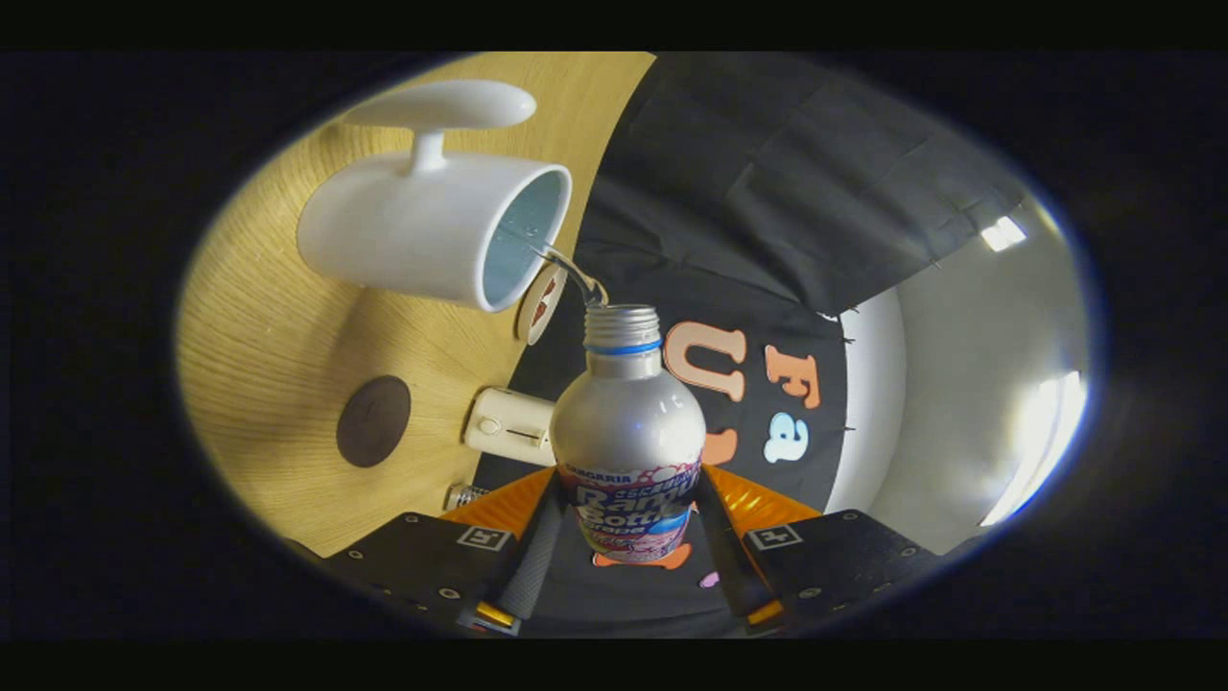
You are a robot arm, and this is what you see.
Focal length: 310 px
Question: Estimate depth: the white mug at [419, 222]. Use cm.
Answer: roughly 5.8 centimeters

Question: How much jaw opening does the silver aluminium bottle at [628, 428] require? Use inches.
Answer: roughly 2.3 inches

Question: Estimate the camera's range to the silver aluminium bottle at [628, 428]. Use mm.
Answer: roughly 103 millimeters

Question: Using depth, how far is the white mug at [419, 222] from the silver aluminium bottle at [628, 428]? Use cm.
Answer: roughly 9.5 centimeters

